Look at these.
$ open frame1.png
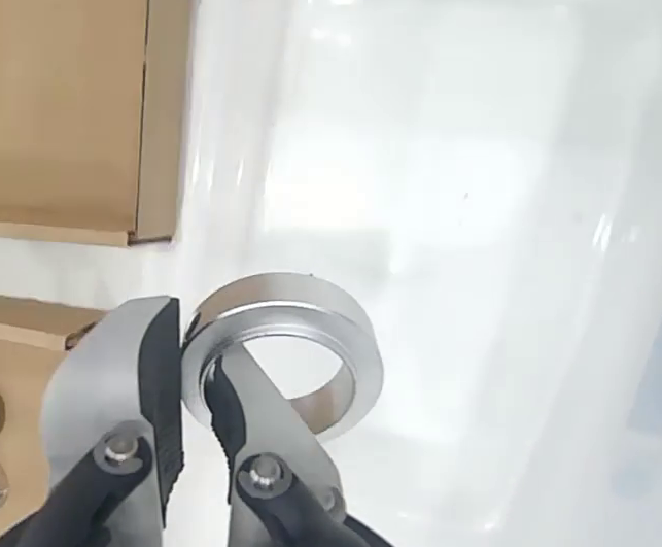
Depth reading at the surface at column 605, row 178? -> Measured from the camera, the surface at column 605, row 178 is 0.278 m away.
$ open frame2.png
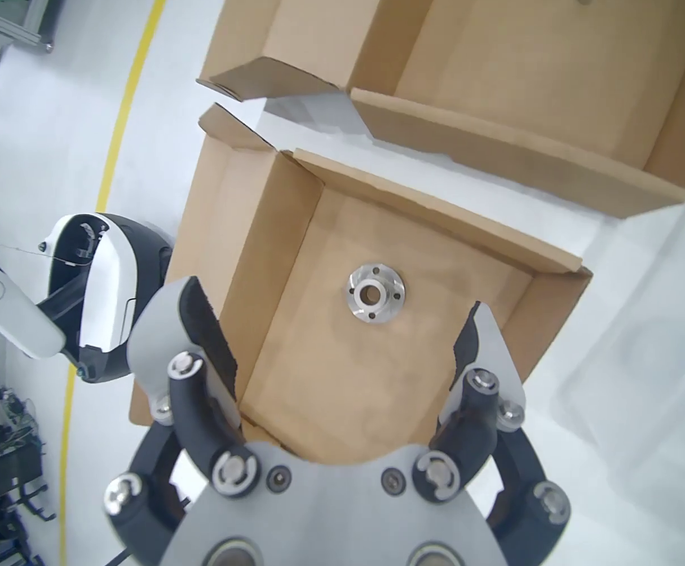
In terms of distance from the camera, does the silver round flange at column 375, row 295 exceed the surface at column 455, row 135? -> Yep
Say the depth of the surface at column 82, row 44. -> From the lens, the surface at column 82, row 44 is about 1.470 m away.
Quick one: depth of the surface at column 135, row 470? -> As far as I can tell, the surface at column 135, row 470 is 0.066 m from the camera.
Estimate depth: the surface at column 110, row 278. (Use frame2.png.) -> Along the camera's viewing axis, the surface at column 110, row 278 is 0.989 m out.
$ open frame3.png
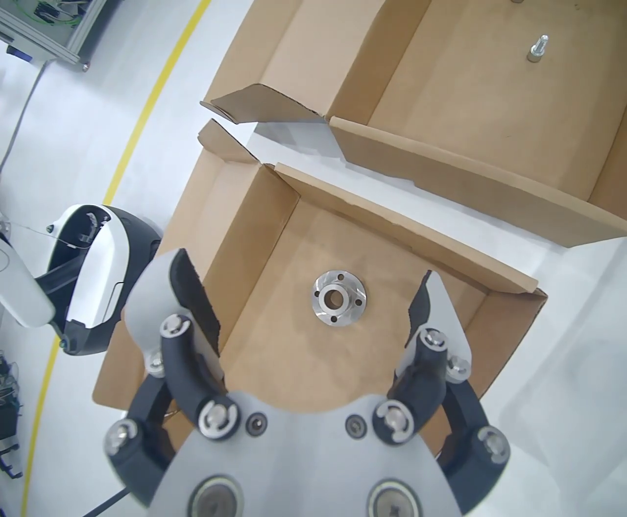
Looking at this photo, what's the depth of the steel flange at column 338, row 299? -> Seen from the camera, the steel flange at column 338, row 299 lies at a depth of 0.234 m.
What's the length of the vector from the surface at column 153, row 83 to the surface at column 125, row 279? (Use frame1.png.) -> The straight-line distance between the surface at column 153, row 83 and the surface at column 125, row 279 is 0.114 m.
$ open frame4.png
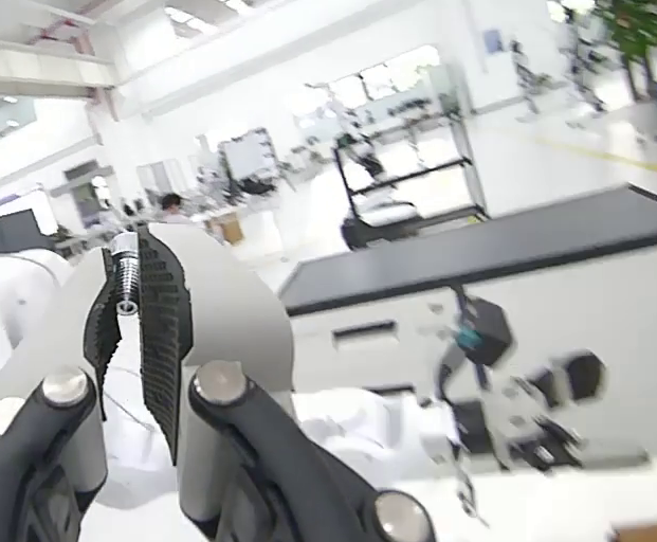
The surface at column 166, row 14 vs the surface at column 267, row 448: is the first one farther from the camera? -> Yep
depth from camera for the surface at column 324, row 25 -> From where the picture was taken, the surface at column 324, row 25 is about 6.233 m away.
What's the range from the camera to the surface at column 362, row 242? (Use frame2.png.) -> Relative to the camera, the surface at column 362, row 242 sits at a depth of 0.258 m.
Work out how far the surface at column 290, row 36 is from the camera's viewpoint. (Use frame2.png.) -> The surface at column 290, row 36 has a depth from the camera of 0.289 m.
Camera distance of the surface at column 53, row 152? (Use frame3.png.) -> The depth at the surface at column 53, row 152 is 1.857 m.
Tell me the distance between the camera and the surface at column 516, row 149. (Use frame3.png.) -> From the lens, the surface at column 516, row 149 is about 0.190 m away.
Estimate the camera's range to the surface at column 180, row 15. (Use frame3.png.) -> The depth of the surface at column 180, row 15 is 1.406 m.
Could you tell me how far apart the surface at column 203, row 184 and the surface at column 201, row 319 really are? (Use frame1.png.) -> The estimated distance from the surface at column 201, row 319 to the surface at column 203, row 184 is 0.167 m.
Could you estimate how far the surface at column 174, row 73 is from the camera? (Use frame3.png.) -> Seen from the camera, the surface at column 174, row 73 lies at a depth of 1.374 m.
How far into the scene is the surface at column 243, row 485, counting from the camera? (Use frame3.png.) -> The distance between the lens and the surface at column 243, row 485 is 0.047 m.
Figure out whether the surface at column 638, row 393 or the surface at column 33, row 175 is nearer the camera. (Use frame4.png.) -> Between the surface at column 33, row 175 and the surface at column 638, row 393, the lens is nearest to the surface at column 638, row 393.
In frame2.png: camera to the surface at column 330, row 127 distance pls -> The depth of the surface at column 330, row 127 is 0.266 m.
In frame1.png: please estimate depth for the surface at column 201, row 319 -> The camera sees the surface at column 201, row 319 at a depth of 0.127 m.
